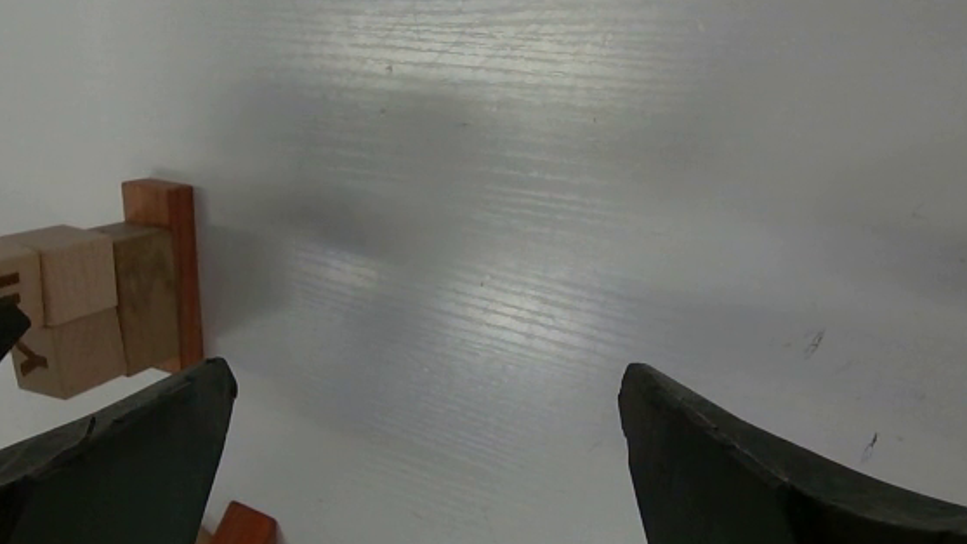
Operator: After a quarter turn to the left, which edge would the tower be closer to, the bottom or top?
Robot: bottom
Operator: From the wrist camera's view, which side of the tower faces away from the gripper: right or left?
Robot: left
